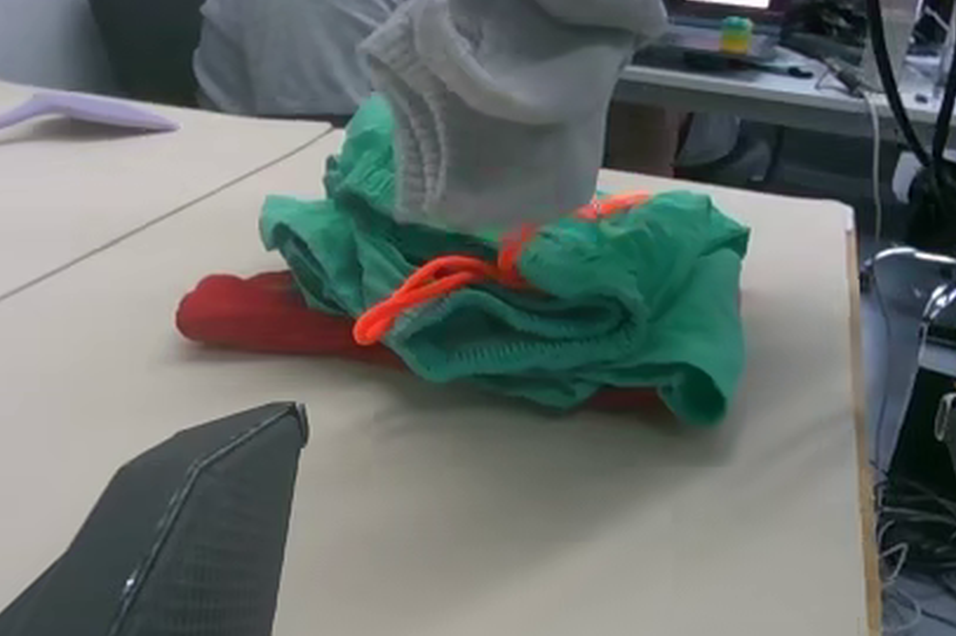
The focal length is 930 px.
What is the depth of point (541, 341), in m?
0.357
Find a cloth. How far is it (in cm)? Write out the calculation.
Location: (508, 48)
Endpoints: (387, 22), (604, 117)
Apparent span = sqrt((604 - 387)^2 + (117 - 22)^2) = 237 px
True span: about 7.2 cm
Distance = focal length * true span / apparent span = 930 * 7.2 / 237 = 28.3 cm
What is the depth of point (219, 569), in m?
0.075
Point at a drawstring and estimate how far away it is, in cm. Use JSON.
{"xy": [445, 273], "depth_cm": 35.4}
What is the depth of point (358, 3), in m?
0.920
